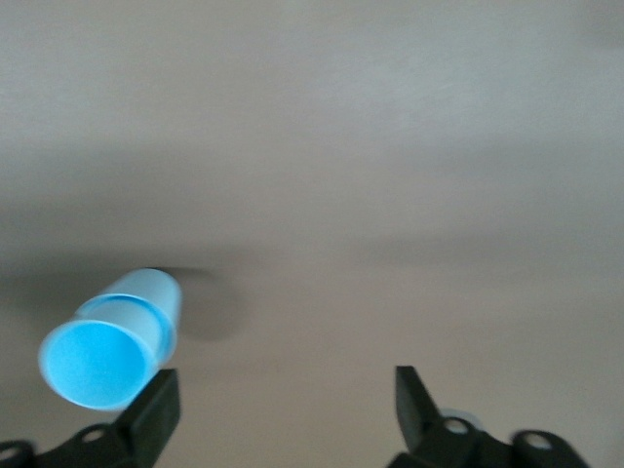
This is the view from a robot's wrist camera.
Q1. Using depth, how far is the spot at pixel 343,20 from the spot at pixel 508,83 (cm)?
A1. Roughly 16.9 centimeters.

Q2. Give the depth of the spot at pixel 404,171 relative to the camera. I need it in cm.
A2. Roughly 37.4 centimeters from the viewpoint.

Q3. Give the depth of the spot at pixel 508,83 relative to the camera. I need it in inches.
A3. Estimated at 14.1 inches.

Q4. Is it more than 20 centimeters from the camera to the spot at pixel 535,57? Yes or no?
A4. Yes.

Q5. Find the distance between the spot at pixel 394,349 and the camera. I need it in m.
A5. Roughly 0.434 meters.

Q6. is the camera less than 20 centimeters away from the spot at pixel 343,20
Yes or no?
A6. No.

